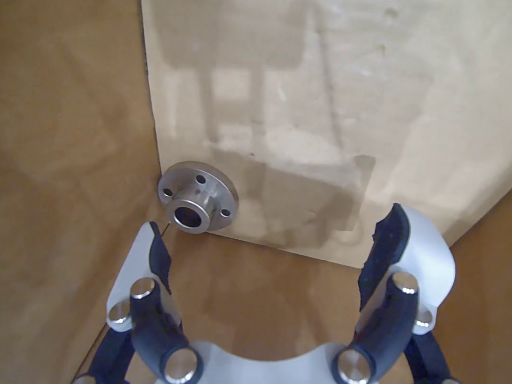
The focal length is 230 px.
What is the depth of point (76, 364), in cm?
11.8
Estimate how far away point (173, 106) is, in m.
0.127
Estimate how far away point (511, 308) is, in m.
0.110
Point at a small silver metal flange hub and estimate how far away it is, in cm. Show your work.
Pixel: (198, 201)
Edges: (166, 210), (231, 182)
Size in pixels = √((231 - 166)² + (210 - 182)²) = 71 px
Real size ≈ 4.8 cm
Depth = focal length × real size / size in pixels = 230 × 4.8 / 71 = 15.5 cm
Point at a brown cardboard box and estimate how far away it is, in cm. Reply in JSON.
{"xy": [313, 86], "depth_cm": 10.8}
